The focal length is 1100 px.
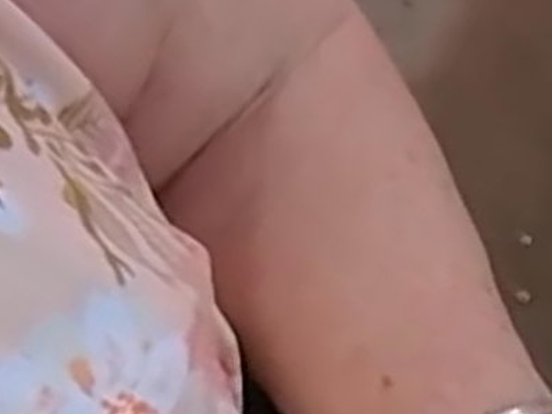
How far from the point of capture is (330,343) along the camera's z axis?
11.57 inches

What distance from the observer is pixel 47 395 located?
205 millimetres

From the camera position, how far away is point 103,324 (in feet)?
0.716

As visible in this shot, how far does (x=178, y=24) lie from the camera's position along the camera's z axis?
296 mm

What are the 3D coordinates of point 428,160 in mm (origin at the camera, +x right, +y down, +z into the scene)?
(45, -13, 322)

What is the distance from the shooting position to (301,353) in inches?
11.76

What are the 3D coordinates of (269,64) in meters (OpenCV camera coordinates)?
(-0.002, -0.041, 0.323)

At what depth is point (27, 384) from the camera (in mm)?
203

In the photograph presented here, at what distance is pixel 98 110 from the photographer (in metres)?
0.260

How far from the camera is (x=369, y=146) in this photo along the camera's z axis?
1.061 feet

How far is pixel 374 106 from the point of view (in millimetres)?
333

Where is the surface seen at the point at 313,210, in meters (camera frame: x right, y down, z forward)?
(0.011, 0.001, 0.315)
